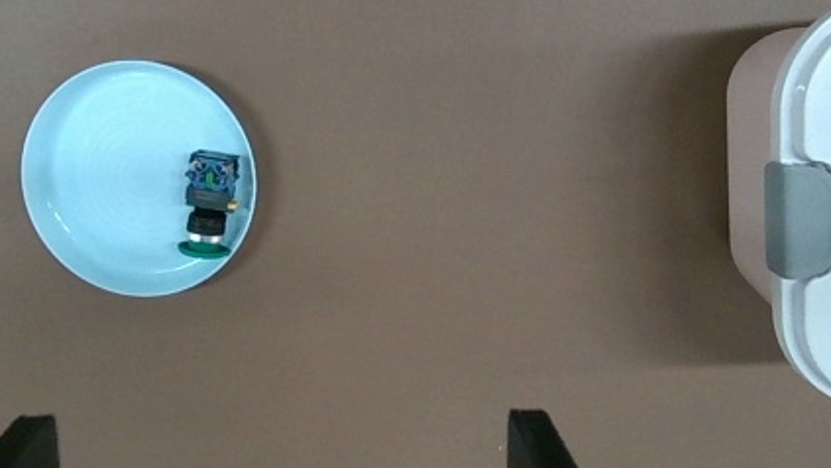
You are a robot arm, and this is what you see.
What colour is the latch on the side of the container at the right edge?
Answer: Grey
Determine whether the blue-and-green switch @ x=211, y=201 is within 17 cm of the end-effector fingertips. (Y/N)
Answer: N
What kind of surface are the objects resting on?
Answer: A plain brown surface
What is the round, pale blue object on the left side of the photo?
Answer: It is a plate.
